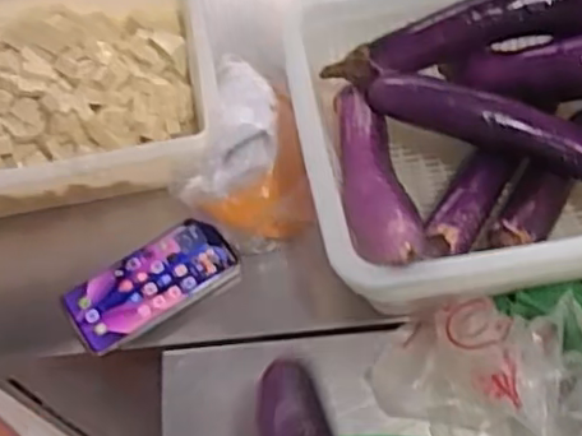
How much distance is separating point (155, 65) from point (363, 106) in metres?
0.245

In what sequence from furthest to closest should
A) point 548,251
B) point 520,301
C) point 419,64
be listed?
1. point 419,64
2. point 520,301
3. point 548,251

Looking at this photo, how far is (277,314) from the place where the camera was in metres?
0.741

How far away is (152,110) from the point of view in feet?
2.681

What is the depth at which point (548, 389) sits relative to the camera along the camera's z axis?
1.917ft

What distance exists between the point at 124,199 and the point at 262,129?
0.658 feet

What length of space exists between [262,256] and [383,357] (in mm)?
165

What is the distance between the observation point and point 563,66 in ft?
2.322

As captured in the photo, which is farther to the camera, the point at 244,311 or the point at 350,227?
the point at 244,311

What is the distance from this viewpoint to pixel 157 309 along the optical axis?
74.3 centimetres

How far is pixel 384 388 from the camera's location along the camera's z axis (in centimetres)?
67.1

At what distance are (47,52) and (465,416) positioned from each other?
55.9cm

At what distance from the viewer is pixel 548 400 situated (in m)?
0.583

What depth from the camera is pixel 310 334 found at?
2.384ft

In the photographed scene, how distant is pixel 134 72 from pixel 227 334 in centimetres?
30.3

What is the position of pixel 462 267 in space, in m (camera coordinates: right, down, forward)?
(0.132, 0.038, 0.586)

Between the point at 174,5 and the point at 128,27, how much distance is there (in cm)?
5.8

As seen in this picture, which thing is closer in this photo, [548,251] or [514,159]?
[548,251]

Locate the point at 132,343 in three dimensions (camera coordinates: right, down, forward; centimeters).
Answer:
(-14.8, 11.8, 73.3)

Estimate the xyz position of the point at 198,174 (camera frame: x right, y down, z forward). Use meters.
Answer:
(-0.084, -0.040, 0.726)

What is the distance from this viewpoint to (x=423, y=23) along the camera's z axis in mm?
745

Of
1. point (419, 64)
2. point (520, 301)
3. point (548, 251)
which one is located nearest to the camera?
point (548, 251)

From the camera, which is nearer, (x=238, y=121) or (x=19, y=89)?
(x=238, y=121)
